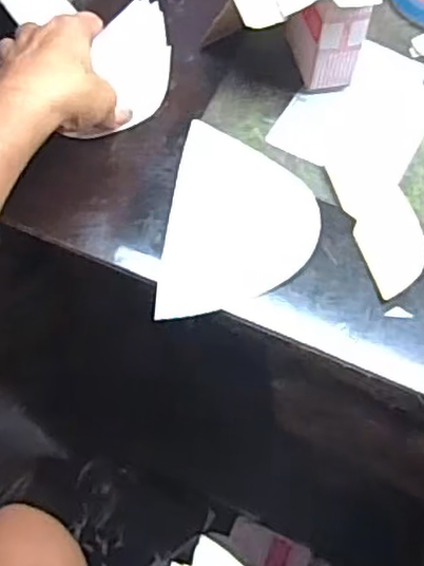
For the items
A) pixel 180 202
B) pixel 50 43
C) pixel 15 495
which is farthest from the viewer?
pixel 15 495

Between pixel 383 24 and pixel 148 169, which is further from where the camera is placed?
pixel 383 24

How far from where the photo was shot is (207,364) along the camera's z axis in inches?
40.44

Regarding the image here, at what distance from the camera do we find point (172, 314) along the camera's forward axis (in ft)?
1.463

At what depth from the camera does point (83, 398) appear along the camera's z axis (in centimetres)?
101.8

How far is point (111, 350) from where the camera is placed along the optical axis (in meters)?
1.020

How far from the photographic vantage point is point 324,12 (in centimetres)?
48.3

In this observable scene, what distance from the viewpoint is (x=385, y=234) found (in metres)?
0.492

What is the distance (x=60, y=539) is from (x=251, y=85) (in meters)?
0.365

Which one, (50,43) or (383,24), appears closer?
(50,43)

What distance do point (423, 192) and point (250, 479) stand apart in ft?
1.931

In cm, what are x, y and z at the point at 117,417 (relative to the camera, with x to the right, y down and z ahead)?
(-13.3, 17.9, 102.3)

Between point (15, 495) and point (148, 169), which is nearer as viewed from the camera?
point (148, 169)

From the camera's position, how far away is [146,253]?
46.5 cm

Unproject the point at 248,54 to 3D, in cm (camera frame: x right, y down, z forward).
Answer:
(3.1, -19.3, 57.3)

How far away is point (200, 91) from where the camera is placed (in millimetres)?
544

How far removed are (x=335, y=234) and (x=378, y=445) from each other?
0.140 meters

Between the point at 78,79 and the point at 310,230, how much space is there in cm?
18.2

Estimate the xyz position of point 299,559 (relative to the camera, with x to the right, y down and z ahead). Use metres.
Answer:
(0.104, 0.329, 0.961)

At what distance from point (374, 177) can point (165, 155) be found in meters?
0.154

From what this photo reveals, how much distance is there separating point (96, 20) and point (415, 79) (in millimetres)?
262

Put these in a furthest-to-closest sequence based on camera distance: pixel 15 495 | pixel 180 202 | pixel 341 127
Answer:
pixel 15 495, pixel 341 127, pixel 180 202

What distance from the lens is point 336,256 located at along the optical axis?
0.482 metres
